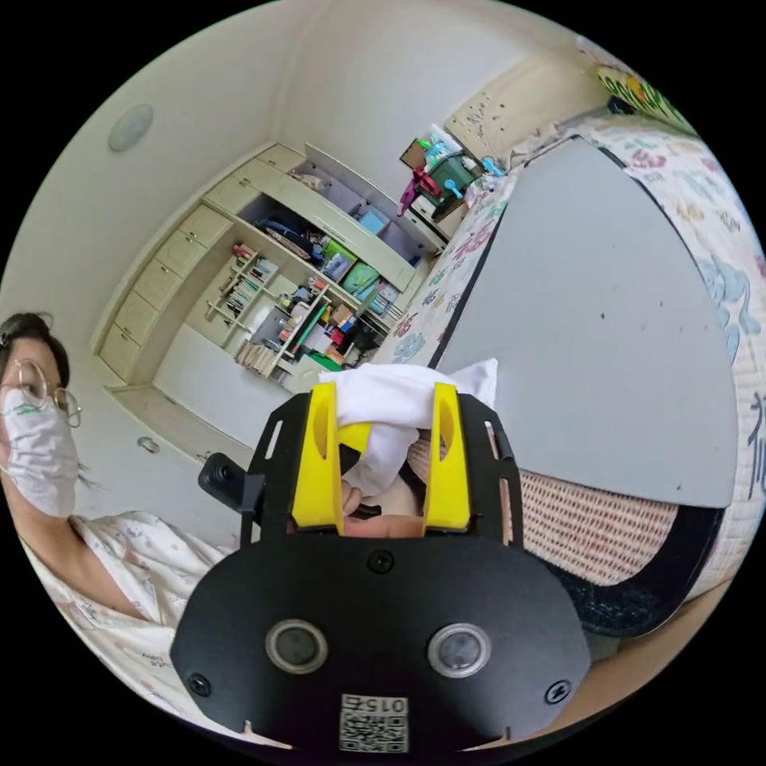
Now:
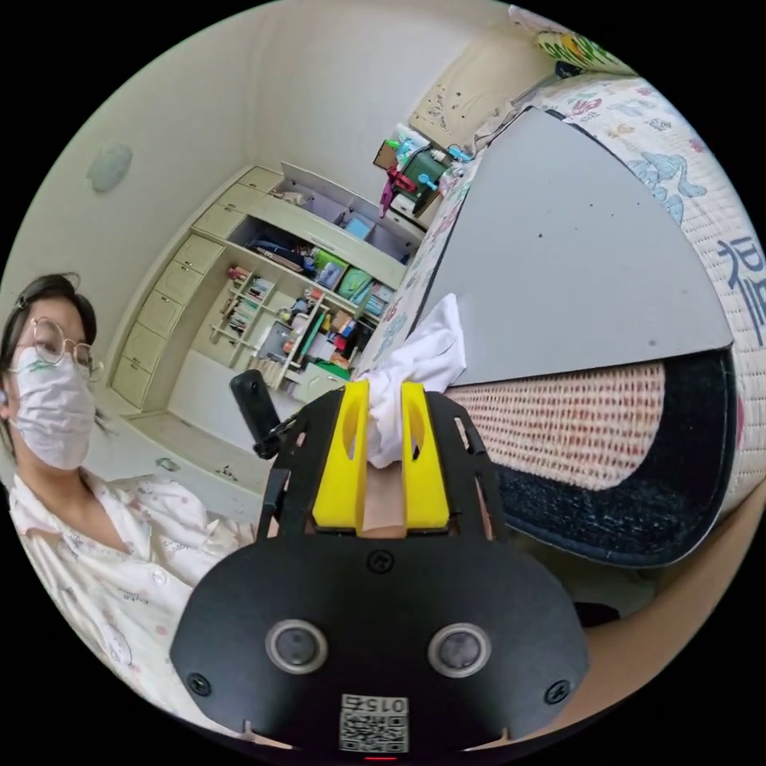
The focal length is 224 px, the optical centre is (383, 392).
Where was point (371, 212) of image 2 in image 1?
[388, 208]
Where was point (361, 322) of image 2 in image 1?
[362, 320]
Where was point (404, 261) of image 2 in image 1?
[414, 262]
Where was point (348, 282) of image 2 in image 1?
[354, 276]
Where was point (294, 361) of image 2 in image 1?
[288, 350]
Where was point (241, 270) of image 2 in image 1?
[246, 248]
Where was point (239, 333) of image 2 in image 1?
[236, 313]
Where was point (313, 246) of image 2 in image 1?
[324, 234]
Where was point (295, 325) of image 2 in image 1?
[294, 314]
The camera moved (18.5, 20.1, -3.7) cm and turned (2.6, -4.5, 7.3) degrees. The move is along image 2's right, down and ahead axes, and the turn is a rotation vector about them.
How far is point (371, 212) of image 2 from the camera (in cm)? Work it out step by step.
Same point in image 1: (388, 208)
Lens distortion: too large to triangulate
Estimated depth ≈ 334.1 cm
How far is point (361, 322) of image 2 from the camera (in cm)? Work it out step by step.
Same point in image 1: (362, 320)
Lens distortion: small
With the camera's turn undone = (362, 320) rotated by (-2.6, 4.5, -7.3) degrees = (372, 333)
Disparity in x = 372 − 361 = 11 px
Pixels from centre = 372 − 383 = -11 px
Depth = (focal length × move right − pixels from centre × move ahead) / disparity = (224 × 18.5 − (-11) × (-3.7)) / 11 = (4144 − 40.7) / 11 = 4103.3 / 11 = 373.0 cm
